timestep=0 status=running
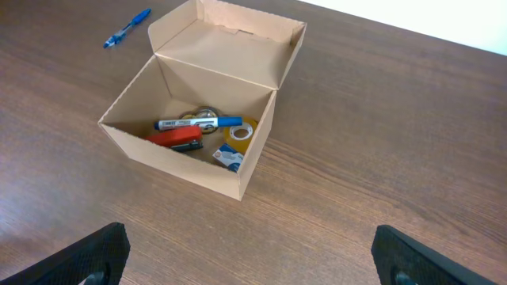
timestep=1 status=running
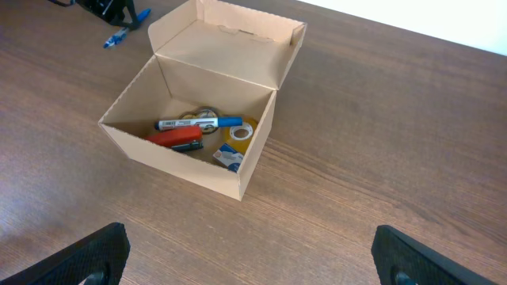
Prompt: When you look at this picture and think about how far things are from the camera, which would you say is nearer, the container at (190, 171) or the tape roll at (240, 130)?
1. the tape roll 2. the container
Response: 2

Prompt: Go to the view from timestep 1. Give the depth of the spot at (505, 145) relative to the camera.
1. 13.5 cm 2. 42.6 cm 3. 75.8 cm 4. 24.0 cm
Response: 2

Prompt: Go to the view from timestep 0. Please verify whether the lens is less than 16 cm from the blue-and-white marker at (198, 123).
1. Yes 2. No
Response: 2

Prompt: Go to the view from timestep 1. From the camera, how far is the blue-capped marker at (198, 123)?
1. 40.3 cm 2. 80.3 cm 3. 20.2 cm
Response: 1

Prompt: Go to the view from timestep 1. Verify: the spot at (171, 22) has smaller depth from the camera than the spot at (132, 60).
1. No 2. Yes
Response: 2

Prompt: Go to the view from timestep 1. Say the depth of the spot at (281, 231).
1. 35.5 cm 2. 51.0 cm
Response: 1

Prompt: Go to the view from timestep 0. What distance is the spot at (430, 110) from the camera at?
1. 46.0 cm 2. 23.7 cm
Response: 1

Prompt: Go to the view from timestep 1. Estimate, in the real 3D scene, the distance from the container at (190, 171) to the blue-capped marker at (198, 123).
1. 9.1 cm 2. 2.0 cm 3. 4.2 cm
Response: 1

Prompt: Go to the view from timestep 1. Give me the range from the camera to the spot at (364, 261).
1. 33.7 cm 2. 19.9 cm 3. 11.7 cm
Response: 1

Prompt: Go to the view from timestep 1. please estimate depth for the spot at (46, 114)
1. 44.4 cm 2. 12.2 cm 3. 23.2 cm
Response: 1

